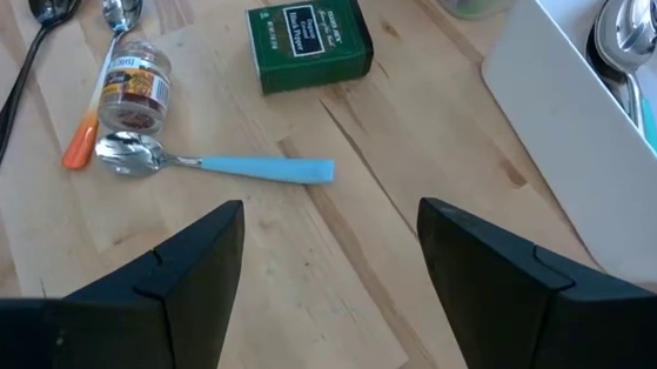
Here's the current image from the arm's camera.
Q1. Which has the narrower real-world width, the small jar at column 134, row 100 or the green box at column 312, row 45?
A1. the small jar

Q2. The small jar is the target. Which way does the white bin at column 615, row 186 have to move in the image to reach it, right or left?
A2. left

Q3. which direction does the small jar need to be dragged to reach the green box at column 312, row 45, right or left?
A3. right

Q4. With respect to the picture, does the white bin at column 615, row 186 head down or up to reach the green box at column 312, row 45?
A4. up

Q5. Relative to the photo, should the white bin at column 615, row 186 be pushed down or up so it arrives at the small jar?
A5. up

